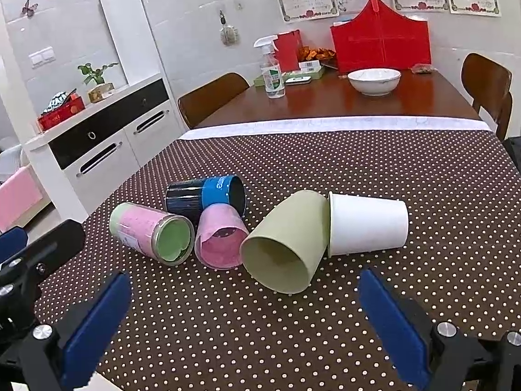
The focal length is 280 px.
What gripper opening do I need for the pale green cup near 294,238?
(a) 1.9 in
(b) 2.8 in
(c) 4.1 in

b

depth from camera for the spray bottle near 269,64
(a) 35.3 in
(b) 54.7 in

a

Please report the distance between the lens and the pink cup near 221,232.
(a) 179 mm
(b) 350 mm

b

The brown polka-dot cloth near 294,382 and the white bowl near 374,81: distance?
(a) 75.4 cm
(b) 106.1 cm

a

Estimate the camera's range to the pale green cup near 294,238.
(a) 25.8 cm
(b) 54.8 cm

a

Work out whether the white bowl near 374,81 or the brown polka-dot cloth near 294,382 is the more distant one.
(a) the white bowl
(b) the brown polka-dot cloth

a

